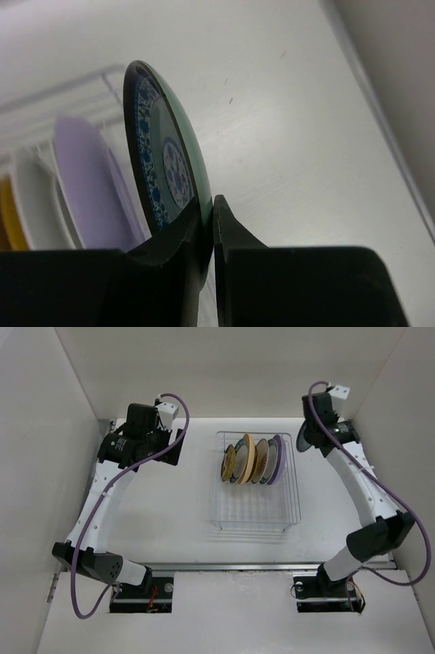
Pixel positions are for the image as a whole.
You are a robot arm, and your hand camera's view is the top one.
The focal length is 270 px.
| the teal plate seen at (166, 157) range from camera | 20 centimeters |
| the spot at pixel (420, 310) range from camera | 40 centimeters |
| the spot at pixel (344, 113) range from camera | 41 centimeters |
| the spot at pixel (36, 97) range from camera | 37 centimeters |
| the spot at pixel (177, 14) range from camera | 39 centimeters |
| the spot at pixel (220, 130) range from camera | 39 centimeters |
